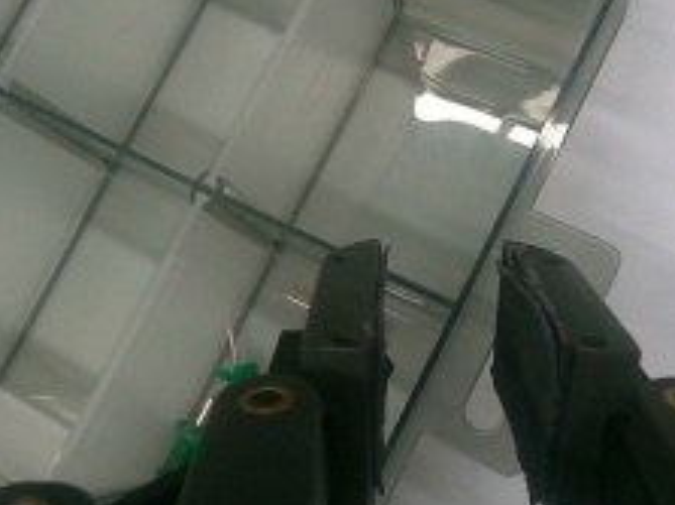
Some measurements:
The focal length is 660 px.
Q: Find the distance between the point at column 4, row 373 and the camera.
A: 0.164 meters
Q: I'd like to know which is nearer the camera: the point at column 367, row 400 or the point at column 646, row 316.
A: the point at column 367, row 400
Q: Can you tell how far the point at column 555, row 358 is from the camera?
A: 0.070 meters
Q: Looking at this photo, is the point at column 519, row 406 or the point at column 622, row 179 farther from where the picture was taken?
A: the point at column 622, row 179
Q: Estimate the distance between the camera and the point at column 204, row 219.
A: 0.119 meters
Q: Tell me the distance between the point at column 555, row 358 and the point at column 204, row 219.
A: 0.070 meters
